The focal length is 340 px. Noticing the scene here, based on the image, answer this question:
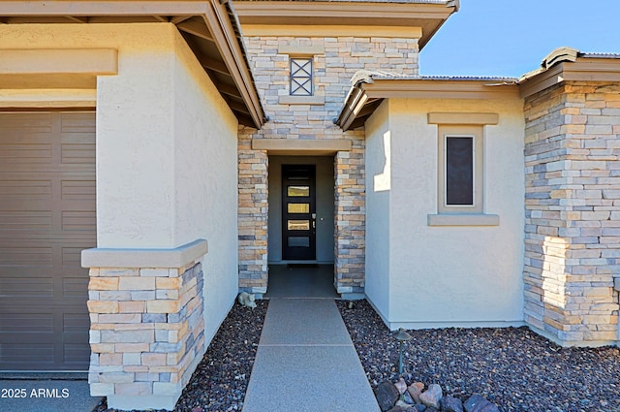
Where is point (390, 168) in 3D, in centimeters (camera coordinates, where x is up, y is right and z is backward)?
(55, 119, -499)

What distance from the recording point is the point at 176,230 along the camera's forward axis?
3.25 metres

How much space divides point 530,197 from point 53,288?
6.14m

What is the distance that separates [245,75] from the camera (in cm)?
431

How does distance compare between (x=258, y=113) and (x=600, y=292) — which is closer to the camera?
(x=600, y=292)

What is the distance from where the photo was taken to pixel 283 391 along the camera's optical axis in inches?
136

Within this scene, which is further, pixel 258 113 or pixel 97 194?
pixel 258 113

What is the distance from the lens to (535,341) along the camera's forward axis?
454cm

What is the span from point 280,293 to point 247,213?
1.75m

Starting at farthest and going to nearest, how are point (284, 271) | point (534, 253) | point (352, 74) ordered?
point (284, 271), point (352, 74), point (534, 253)

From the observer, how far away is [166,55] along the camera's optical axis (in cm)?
315

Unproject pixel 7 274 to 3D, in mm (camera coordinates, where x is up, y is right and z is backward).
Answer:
(-740, -3258, -3666)

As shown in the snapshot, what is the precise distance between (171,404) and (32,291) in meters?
2.02

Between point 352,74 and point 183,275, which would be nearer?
point 183,275

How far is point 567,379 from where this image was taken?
366 centimetres

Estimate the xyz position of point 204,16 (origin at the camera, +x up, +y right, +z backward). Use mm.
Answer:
(1578, -878, -2846)

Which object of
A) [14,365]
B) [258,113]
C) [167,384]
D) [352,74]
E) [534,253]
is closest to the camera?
[167,384]

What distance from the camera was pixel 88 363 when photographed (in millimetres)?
3670

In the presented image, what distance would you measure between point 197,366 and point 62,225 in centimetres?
214

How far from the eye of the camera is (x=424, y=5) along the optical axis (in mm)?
6668

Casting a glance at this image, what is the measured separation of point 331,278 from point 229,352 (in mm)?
4147

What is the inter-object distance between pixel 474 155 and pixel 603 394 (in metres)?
3.17

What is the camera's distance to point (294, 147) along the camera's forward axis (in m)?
6.75
